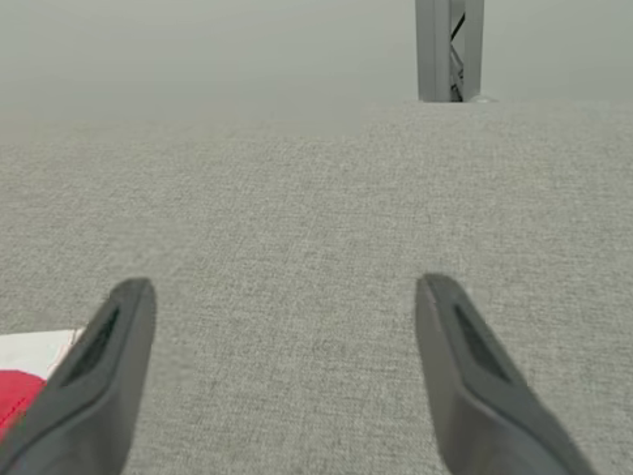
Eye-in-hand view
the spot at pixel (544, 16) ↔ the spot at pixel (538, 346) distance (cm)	47
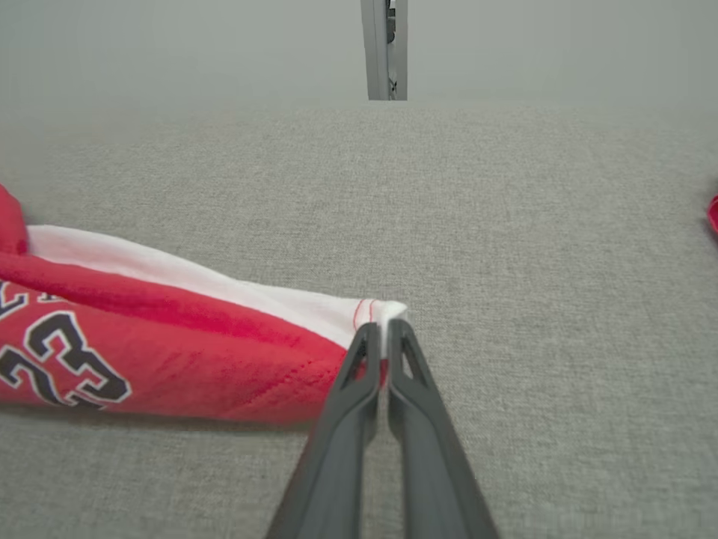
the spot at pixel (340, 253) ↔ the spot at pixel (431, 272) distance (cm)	4
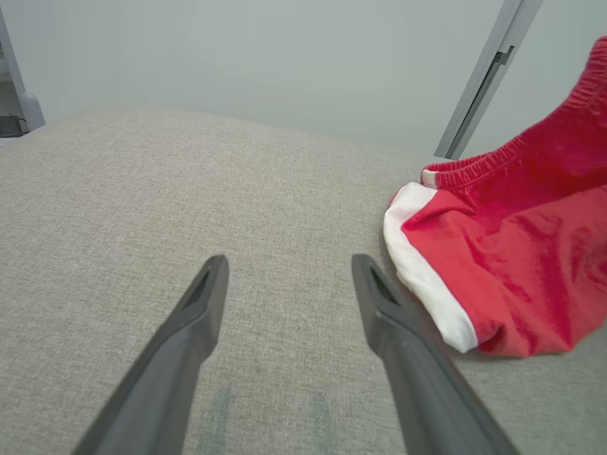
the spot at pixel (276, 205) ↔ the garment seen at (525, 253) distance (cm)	19
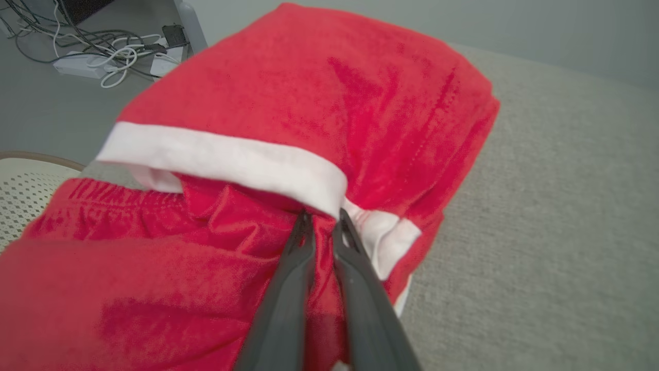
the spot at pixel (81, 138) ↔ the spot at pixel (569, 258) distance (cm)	92
